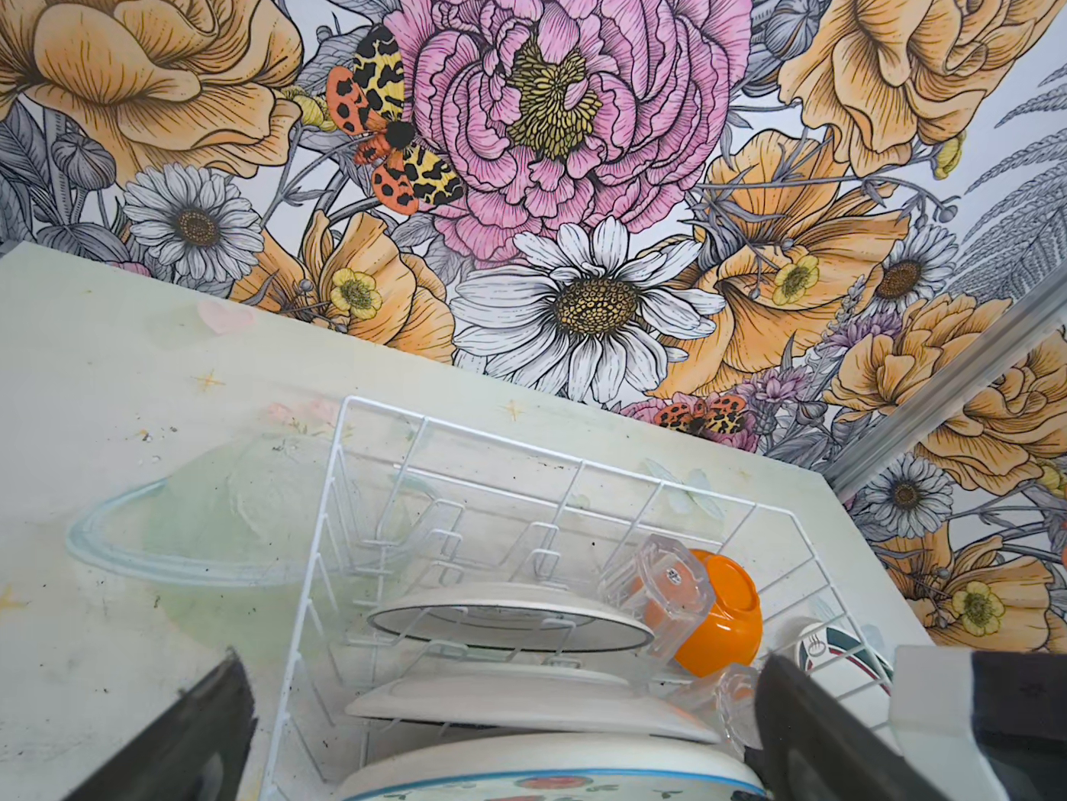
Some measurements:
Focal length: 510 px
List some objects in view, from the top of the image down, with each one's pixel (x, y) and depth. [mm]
clear drinking glass: [663, 586], 377 mm
orange cup: [731, 632], 443 mm
clear drinking glass: [723, 699], 333 mm

